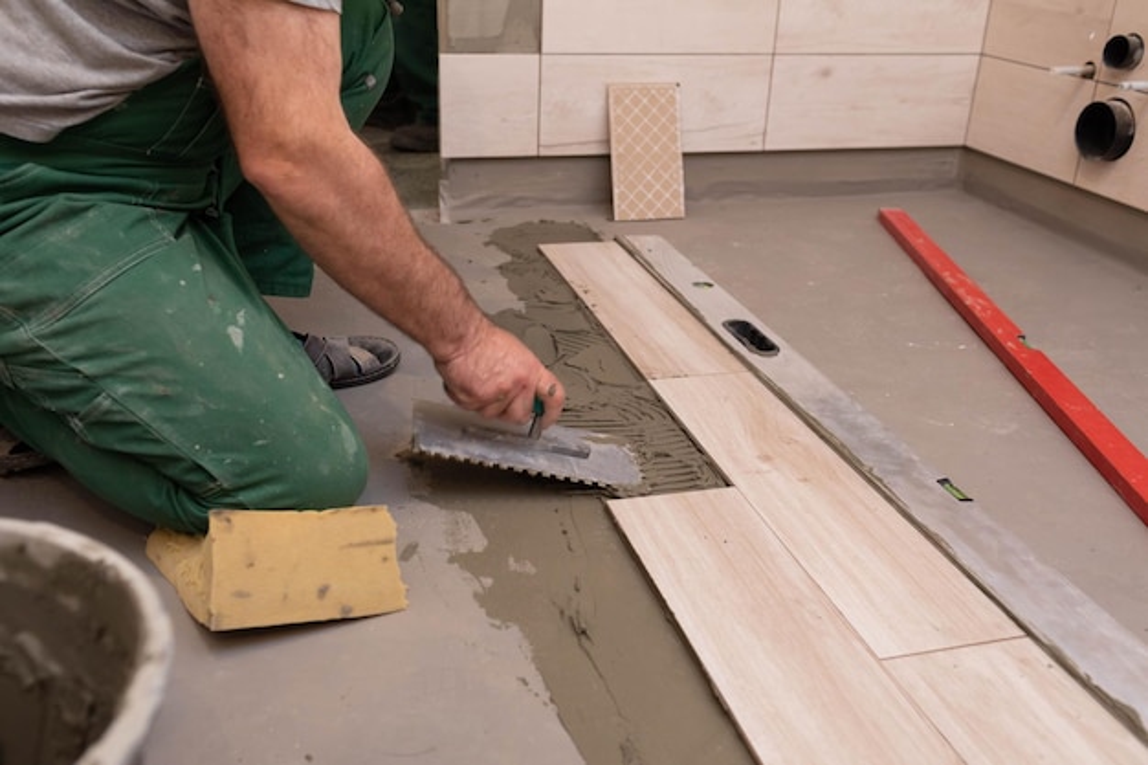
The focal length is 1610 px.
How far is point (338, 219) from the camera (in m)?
1.65
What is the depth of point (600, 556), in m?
1.81
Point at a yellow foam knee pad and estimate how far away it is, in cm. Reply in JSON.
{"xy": [285, 565], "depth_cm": 168.8}
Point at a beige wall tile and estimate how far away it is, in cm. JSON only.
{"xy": [701, 92], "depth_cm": 298.1}
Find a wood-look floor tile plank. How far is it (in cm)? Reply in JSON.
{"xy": [837, 520], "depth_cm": 188.0}
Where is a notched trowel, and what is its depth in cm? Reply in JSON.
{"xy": [521, 448], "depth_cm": 189.1}
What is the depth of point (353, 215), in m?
1.65
